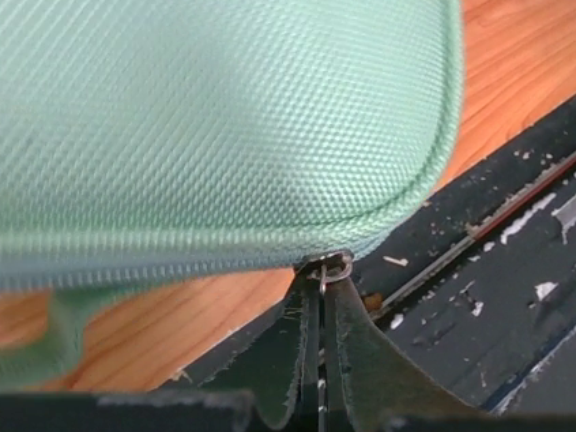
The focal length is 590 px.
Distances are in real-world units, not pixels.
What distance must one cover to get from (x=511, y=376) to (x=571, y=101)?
0.153m

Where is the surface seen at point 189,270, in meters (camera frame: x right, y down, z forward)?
(-0.018, 0.010, 0.112)

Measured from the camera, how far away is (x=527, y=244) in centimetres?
27.0

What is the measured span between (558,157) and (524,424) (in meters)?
0.304

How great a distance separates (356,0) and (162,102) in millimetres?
43

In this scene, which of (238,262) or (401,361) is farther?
(238,262)

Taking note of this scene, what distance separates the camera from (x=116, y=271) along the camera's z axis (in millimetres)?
110

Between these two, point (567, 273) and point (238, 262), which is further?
point (567, 273)

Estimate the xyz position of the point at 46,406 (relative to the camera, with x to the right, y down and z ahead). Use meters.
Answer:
(-0.014, 0.011, 0.035)

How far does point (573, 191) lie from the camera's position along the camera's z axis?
28.5 cm

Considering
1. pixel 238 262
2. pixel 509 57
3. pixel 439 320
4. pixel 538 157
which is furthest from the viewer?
pixel 538 157

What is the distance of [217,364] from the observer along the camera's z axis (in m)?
0.204

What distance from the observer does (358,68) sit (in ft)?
0.373

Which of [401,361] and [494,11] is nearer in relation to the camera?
[401,361]

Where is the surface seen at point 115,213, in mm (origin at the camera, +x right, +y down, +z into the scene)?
(-30, 0, 103)

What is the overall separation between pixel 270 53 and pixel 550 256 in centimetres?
21.8

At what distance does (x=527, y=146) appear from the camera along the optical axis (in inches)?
11.52

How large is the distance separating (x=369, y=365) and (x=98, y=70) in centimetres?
6.6

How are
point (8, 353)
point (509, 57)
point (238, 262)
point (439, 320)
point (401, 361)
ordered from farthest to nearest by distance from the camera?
point (509, 57), point (439, 320), point (8, 353), point (238, 262), point (401, 361)

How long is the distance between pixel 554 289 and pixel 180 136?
23.1cm

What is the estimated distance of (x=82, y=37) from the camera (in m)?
0.100

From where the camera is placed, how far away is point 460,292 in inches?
9.91

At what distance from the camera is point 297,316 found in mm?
111
